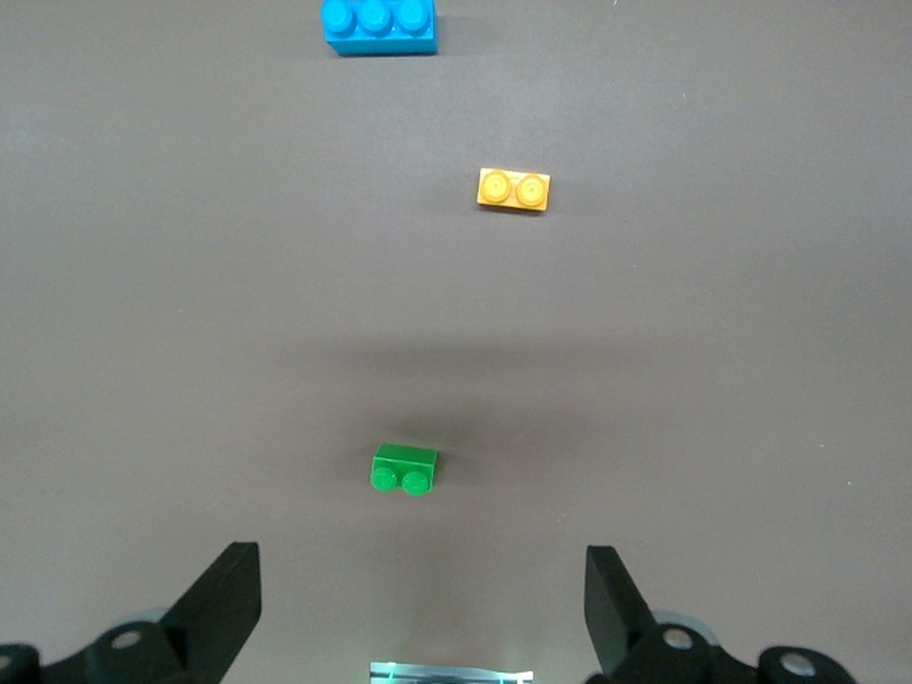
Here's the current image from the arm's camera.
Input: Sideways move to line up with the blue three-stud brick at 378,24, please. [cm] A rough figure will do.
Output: left: 6
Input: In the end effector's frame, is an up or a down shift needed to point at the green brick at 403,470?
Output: down
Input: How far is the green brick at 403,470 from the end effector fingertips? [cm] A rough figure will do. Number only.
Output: 40
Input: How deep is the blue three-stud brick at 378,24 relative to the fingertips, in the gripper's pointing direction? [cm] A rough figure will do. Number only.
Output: 32
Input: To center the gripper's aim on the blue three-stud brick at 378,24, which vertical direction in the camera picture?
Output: up
